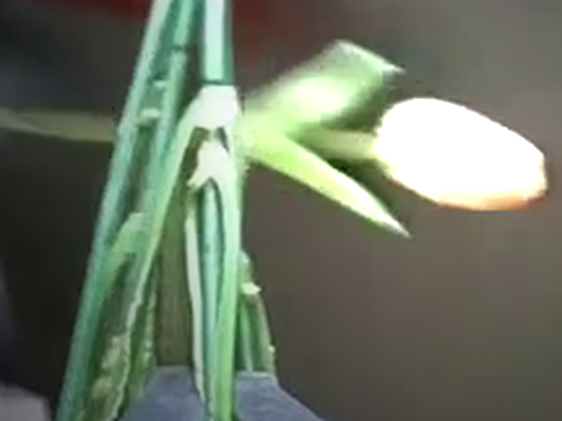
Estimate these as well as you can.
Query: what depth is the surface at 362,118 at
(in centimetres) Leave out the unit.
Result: 38.0
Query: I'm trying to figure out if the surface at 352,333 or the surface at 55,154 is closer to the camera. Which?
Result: surface at 352,333
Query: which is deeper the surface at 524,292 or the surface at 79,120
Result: surface at 79,120
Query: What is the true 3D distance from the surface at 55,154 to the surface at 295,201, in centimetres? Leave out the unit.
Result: 16.3
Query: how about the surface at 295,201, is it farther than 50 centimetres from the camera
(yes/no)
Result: no
